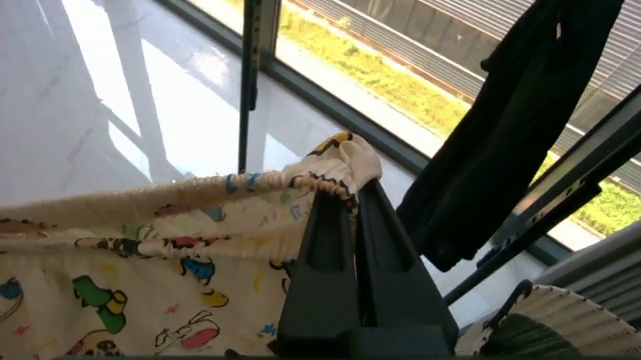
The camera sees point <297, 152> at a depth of one hundred four centimetres.
